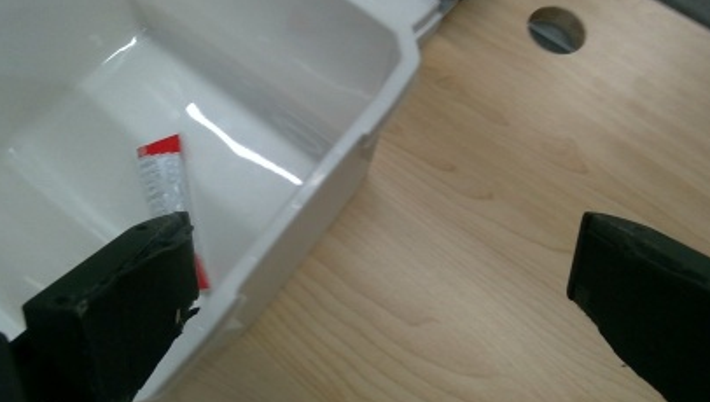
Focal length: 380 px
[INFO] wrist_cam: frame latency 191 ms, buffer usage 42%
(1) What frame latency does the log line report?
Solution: 191 ms
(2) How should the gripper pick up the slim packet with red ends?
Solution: Pinch it gently across its narrow width
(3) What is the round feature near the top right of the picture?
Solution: A hole in the wooden surface
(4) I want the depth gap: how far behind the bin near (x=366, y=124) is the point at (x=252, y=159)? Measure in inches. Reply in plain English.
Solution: The depth offset of the point at (x=252, y=159) relative to the bin near (x=366, y=124) is 5.1 in.
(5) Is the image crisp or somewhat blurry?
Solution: Somewhat blurry
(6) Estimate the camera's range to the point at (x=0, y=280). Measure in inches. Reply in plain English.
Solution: The distance from the camera to the point at (x=0, y=280) is 9.2 in.
